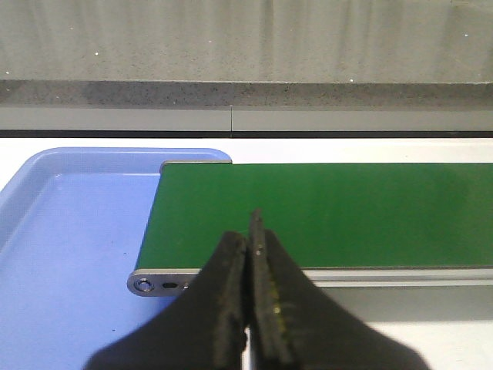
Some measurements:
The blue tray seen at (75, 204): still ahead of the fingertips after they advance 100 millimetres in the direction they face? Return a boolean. true
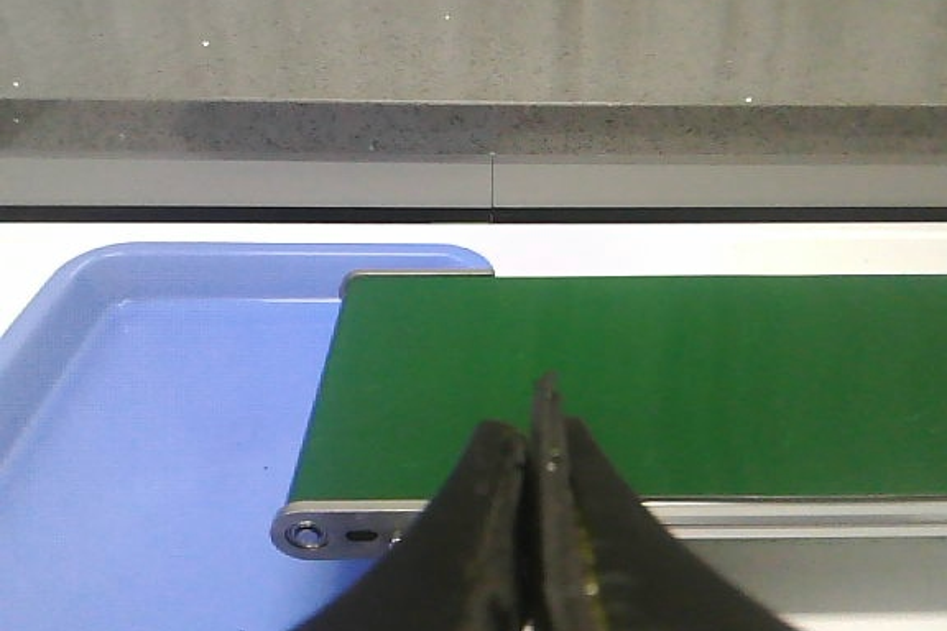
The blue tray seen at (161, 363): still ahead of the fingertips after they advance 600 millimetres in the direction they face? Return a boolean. false
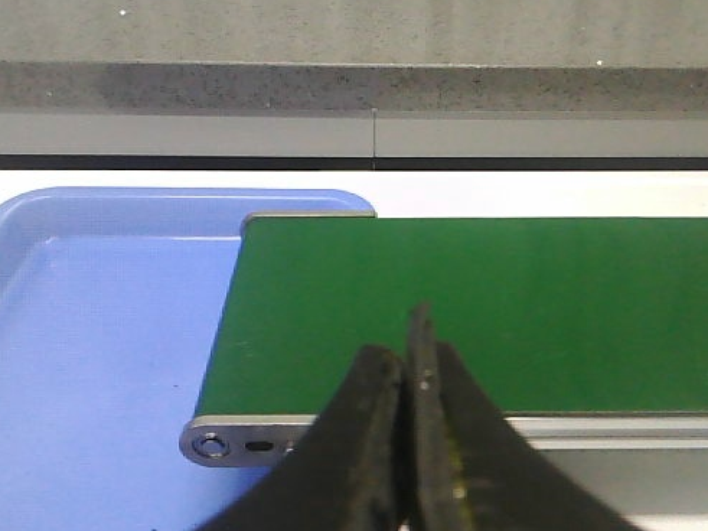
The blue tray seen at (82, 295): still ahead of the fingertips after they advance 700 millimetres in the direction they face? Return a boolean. false
